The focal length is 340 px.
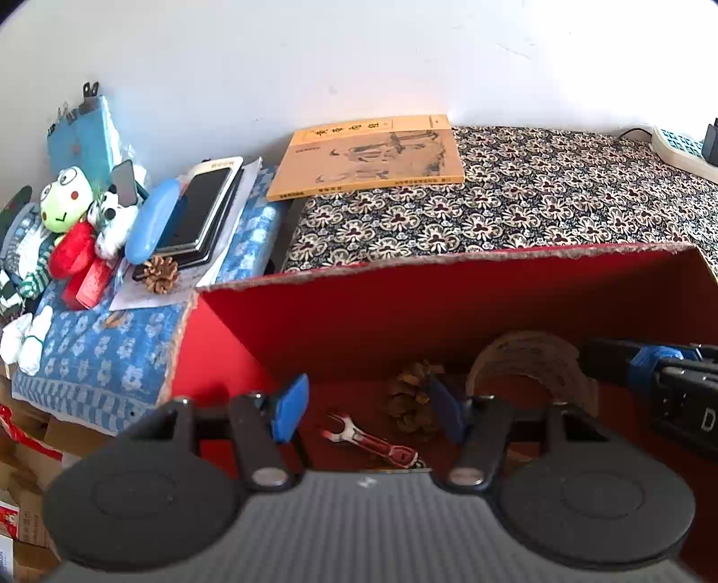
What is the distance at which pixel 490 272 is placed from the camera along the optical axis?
0.149 m

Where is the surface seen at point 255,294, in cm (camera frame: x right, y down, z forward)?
(-5.7, -0.2, 16.0)

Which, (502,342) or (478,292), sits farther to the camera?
(502,342)

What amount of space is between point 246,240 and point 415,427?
310 mm

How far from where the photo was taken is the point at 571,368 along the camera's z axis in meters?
0.179

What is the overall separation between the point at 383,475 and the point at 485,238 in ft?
0.973

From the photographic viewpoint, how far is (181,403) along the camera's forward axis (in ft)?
0.276

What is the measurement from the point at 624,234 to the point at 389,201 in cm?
28.0

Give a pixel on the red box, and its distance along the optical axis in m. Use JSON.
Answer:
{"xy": [471, 296], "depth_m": 0.162}

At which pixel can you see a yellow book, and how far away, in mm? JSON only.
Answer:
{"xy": [372, 157], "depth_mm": 414}

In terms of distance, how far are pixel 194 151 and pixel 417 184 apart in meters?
0.437

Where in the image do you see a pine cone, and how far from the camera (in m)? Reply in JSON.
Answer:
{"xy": [410, 397], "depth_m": 0.196}

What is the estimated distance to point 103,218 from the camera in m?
0.366

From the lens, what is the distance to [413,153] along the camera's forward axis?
1.330 feet

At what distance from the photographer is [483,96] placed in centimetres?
42.6

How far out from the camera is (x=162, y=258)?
1.168 ft

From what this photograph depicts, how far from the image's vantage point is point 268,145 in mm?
523

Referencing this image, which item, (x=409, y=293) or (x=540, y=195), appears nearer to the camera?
(x=409, y=293)

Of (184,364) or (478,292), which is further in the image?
(478,292)

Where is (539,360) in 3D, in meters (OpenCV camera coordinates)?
(0.113, 0.042, 0.201)
